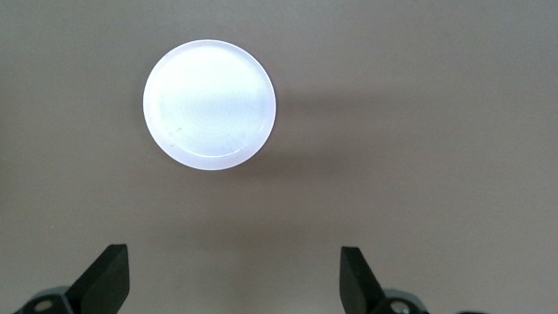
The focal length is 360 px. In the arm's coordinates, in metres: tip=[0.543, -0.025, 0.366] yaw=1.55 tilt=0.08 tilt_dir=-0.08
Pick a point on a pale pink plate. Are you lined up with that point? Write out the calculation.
Pale pink plate: at (209, 105)
Where the gripper would land: (252, 114)
Gap right in the image: about -0.061 m
Gap up in the image: about 0.015 m
Image right, in the arm's axes = (cos(yaw), sin(yaw)) = (cos(1.55), sin(1.55)) = (0.021, 1.000)
Image up, in the arm's axes = (-sin(yaw), cos(yaw)) = (-1.000, 0.021)
Move = gap right * image right + gap up * image up = -0.061 * (0.021, 1.000) + 0.015 * (-1.000, 0.021) = (-0.016, -0.061) m
Goal = tip + move = (0.543, -0.025) + (-0.016, -0.061) = (0.527, -0.086) m
Distance to move = sqrt((-0.016)^2 + (-0.061)^2) = 0.063 m
Lined up (within 0.02 m)? 0.063 >= 0.02, so no
